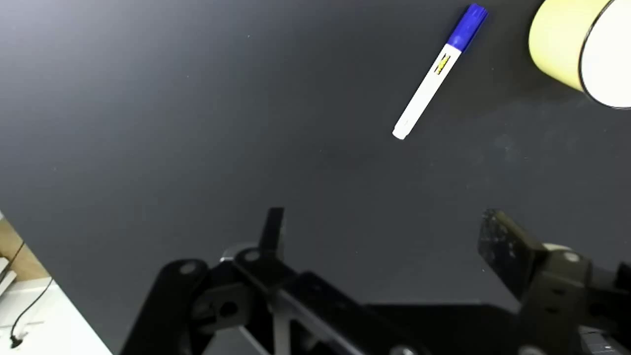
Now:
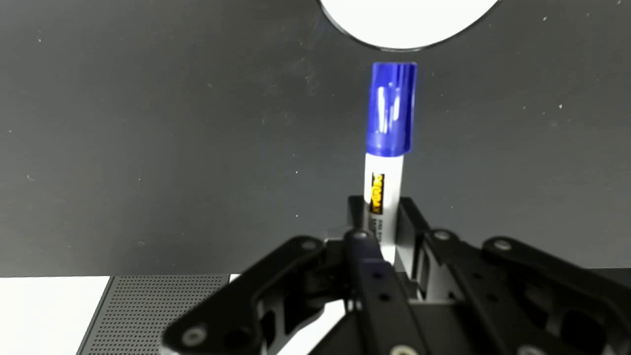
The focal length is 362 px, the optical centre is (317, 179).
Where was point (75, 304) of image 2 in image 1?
out of view
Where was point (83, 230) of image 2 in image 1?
hidden
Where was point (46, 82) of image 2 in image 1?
[316, 180]
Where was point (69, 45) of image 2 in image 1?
[343, 150]
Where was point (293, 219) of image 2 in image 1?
[482, 275]
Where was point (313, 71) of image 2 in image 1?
[514, 141]
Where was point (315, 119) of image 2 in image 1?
[512, 178]
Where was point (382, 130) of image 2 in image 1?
moved
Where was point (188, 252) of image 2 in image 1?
hidden
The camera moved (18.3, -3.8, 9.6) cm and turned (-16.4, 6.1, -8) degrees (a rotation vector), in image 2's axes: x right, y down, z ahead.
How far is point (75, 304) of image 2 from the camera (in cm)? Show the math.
In image 1: out of view, so can't triangulate
Depth by eye ≈ 90.3 cm
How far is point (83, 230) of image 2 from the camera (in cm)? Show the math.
In image 1: hidden, so can't triangulate
Depth by eye ≈ 43.5 cm
